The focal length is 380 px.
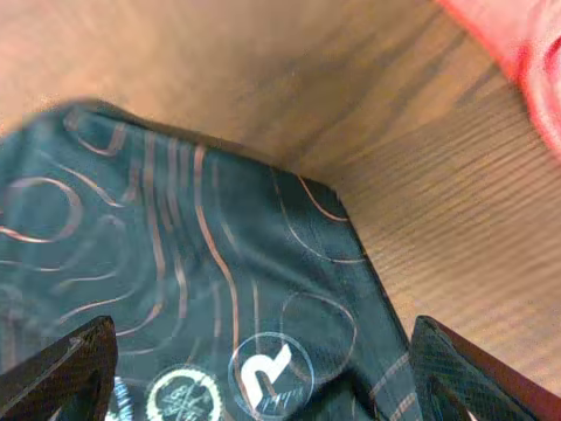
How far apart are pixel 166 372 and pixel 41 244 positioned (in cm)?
11.2

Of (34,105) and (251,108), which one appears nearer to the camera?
(251,108)

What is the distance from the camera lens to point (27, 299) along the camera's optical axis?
22.7 cm

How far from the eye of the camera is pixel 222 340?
20.6 centimetres

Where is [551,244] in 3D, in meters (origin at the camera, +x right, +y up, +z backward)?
(0.130, -0.017, -0.188)

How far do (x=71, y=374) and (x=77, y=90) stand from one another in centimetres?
21.9

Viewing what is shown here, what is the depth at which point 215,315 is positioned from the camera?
0.684 ft

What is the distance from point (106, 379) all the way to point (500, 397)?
82 millimetres

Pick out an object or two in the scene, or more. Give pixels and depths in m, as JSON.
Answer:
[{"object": "jersey", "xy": [160, 244], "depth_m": 0.218}]

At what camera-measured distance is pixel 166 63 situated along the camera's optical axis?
230 mm

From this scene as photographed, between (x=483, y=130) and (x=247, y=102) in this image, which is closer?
(x=483, y=130)

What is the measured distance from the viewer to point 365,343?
0.639 ft

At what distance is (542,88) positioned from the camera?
0.619ft

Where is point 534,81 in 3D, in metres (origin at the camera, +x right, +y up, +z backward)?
(0.124, 0.063, -0.189)

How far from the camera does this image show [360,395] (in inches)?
7.58

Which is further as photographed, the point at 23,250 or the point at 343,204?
the point at 23,250

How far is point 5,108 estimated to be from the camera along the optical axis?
0.25m

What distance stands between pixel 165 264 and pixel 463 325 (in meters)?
0.16
